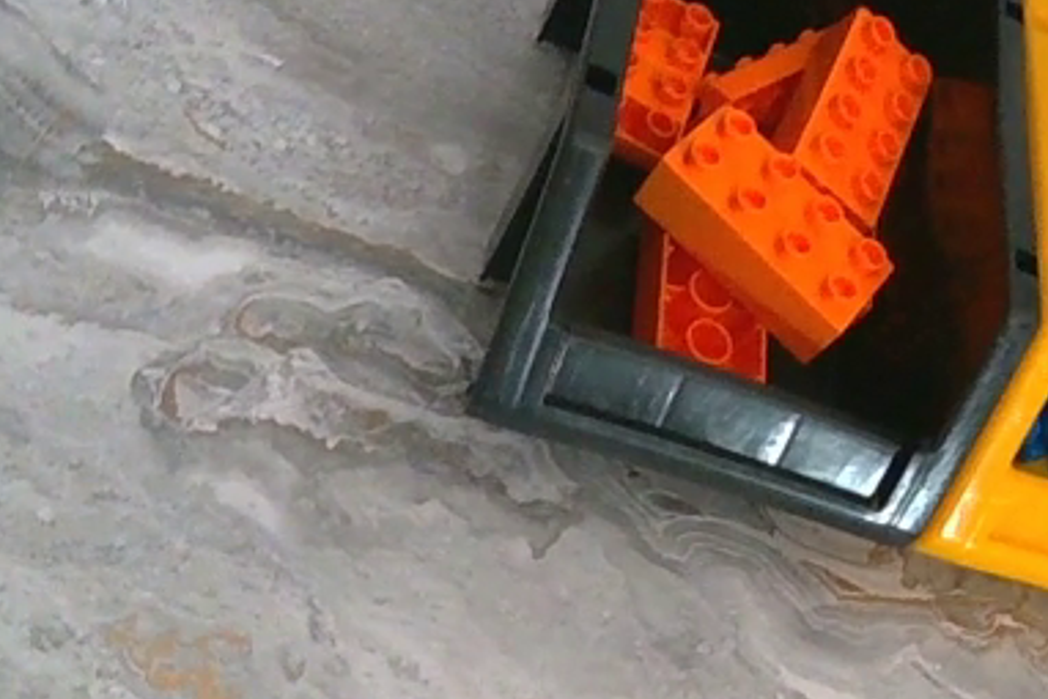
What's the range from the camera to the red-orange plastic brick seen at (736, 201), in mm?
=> Approximately 271 mm.
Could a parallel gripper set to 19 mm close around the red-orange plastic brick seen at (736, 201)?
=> No.
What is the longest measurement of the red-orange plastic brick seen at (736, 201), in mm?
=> Approximately 62 mm.
